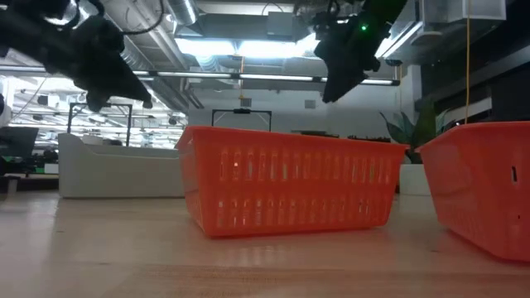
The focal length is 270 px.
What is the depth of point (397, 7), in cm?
40.1
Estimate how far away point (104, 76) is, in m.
0.392
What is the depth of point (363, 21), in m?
0.419
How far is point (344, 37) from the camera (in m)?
0.439
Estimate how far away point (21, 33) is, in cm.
36.5
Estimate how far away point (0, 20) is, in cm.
35.8
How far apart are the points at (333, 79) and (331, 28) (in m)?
0.082
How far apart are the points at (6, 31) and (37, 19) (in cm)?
4.0
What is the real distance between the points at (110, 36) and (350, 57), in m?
0.373
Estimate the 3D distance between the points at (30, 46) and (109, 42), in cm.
10.3
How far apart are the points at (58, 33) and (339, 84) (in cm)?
42.9
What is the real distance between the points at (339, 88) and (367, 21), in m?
0.106
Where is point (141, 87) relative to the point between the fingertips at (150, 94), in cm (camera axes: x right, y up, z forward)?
-0.9, 0.9, -1.3
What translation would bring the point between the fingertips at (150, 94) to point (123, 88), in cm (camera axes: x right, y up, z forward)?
-2.8, 0.4, -2.8
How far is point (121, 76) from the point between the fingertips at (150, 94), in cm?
4.8
